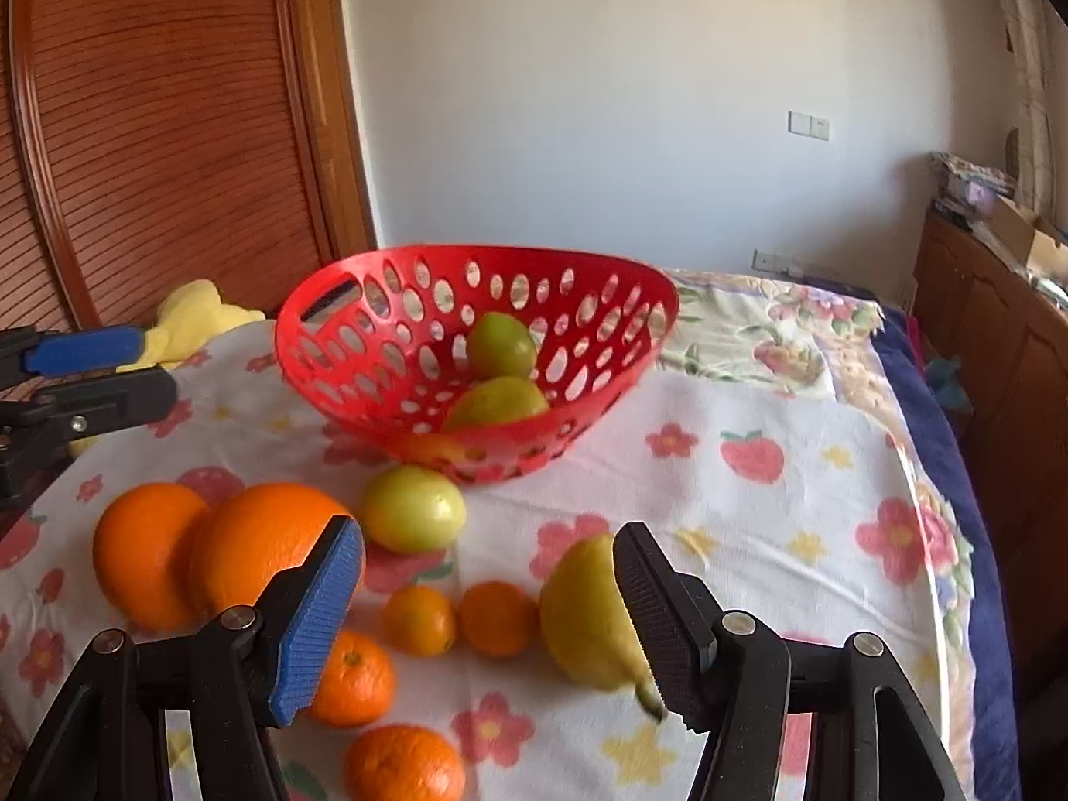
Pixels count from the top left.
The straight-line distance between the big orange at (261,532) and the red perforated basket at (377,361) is 0.193 m.
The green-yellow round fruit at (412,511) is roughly 0.053 m across.
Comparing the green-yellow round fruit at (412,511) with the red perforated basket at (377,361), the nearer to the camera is the green-yellow round fruit.
